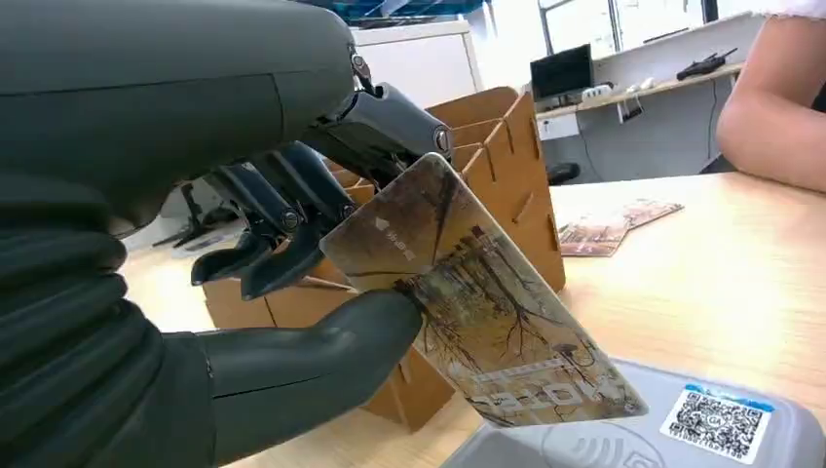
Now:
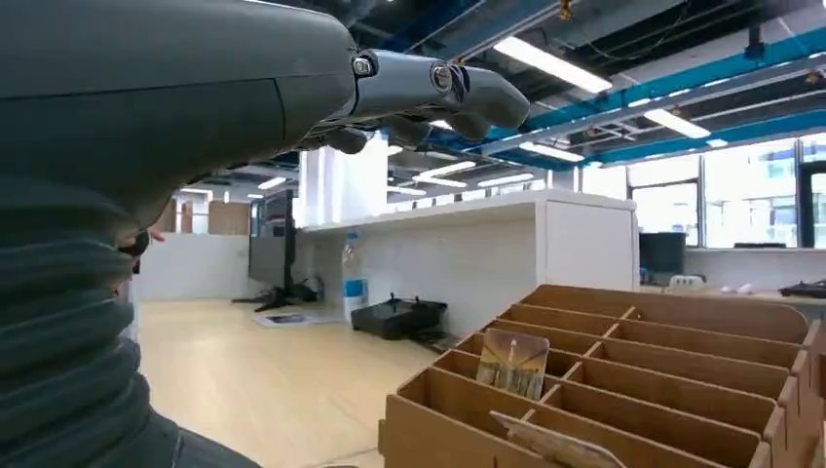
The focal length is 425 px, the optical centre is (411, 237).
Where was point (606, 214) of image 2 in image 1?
[431, 40]
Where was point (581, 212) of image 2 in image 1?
[399, 45]
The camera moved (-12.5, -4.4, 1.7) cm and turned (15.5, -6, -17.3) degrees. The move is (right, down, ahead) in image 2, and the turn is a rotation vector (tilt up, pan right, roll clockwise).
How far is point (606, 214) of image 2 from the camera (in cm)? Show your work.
Match in image 1: (431, 40)
Lens distortion: small
Corrected for the turn = (431, 40) rotated by (-15.5, 6, 17.3) degrees = (510, 183)
Parallax in x = 510 - 606 = -96 px
Pixels from centre = 510 - 411 = 99 px
Depth = (focal length * move right - pixels from centre * move ahead) / parallax = (425 * (-12.5) - 99 * 1.7) / (-96) = (-5312.5 - 168.3) / (-96) = -5480.8 / (-96) = 57.1 cm
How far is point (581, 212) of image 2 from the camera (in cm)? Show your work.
Match in image 1: (399, 45)
Lens distortion: small
Corrected for the turn = (399, 45) rotated by (-15.5, 6, 17.3) degrees = (480, 180)
Parallax in x = 480 - 581 = -101 px
Pixels from centre = 480 - 411 = 69 px
Depth = (focal length * move right - pixels from centre * move ahead) / parallax = (425 * (-12.5) - 69 * 1.7) / (-101) = (-5312.5 - 117.3) / (-101) = -5429.8 / (-101) = 53.8 cm
